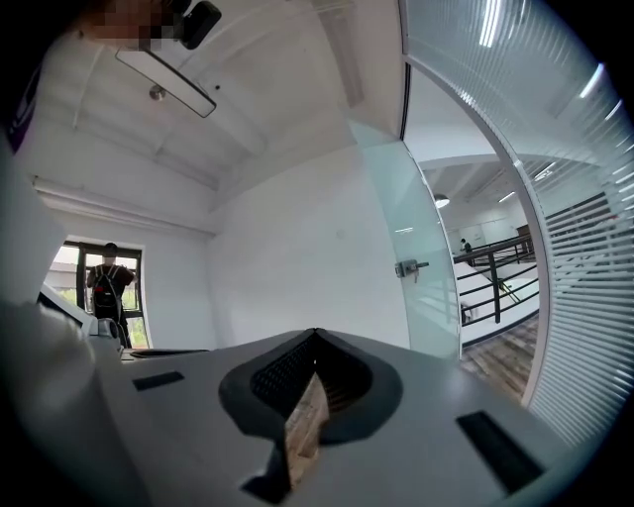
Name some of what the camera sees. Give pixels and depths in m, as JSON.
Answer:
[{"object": "door", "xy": [412, 258], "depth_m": 0.711}]

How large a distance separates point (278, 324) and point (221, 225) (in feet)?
5.615

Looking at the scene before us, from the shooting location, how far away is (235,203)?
79.55 inches

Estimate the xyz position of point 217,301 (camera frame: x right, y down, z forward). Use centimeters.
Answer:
(-152.5, 71.2, 199.7)

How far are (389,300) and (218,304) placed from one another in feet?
7.577

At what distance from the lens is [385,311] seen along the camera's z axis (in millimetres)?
1268

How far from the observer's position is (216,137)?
1.600 m

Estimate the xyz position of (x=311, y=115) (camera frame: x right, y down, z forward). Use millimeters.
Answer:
(-81, -2074, 1742)

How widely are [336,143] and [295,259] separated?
60.15 inches

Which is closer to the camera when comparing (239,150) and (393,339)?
(393,339)

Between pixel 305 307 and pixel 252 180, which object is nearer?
pixel 305 307

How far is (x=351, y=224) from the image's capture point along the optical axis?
1.443 metres

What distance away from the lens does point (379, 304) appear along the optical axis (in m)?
1.292

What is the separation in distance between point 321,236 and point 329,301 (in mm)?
667

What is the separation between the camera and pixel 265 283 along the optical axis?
170.6 centimetres

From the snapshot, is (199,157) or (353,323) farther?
(199,157)

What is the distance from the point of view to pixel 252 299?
69.37 inches

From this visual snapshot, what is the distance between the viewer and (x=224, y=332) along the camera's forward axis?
191.9cm
